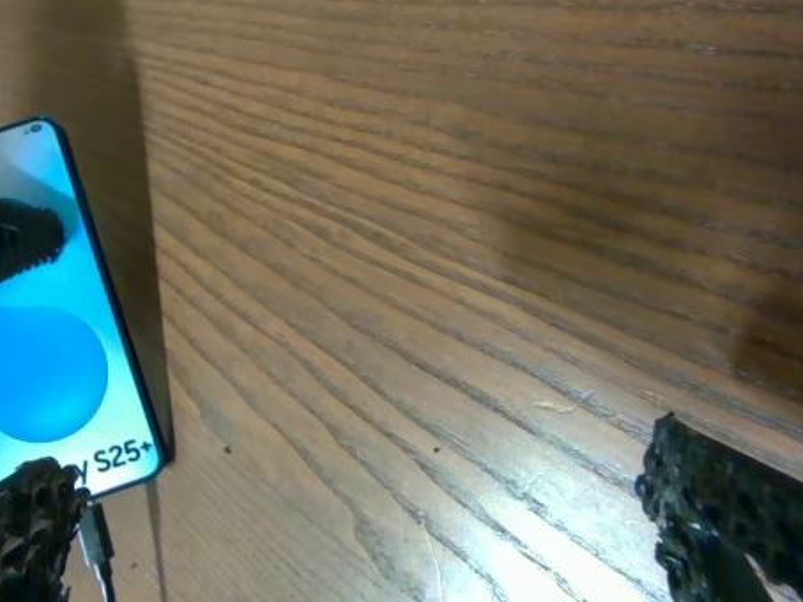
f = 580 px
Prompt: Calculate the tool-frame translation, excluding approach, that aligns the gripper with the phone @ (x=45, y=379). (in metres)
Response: 0.119m left, then 0.062m down

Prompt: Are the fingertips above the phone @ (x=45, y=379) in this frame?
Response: No

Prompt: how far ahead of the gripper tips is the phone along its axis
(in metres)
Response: Approx. 0.122m

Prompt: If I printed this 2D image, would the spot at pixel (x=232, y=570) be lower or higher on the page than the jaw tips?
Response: Lower

